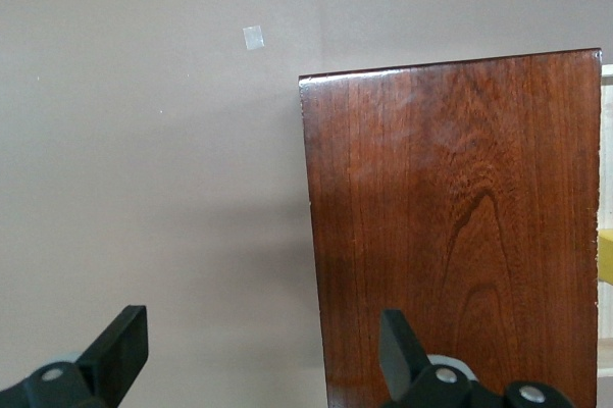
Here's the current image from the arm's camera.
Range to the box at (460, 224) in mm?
approximately 354 millimetres
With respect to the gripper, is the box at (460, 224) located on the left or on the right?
right
